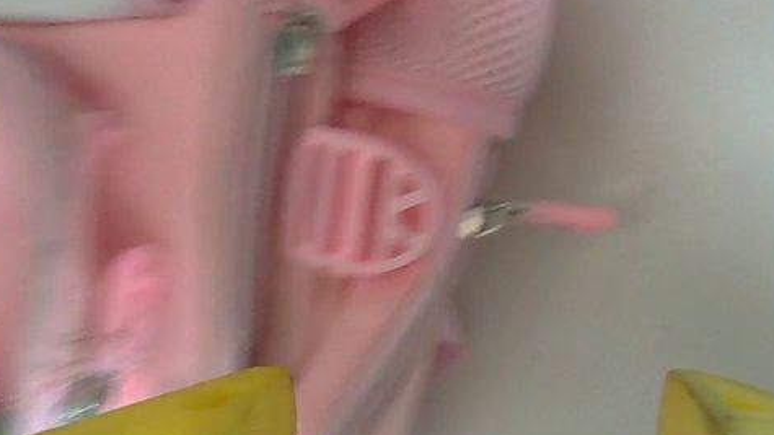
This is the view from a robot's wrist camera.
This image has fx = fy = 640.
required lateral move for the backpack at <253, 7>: Left
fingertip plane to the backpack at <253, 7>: 3 in
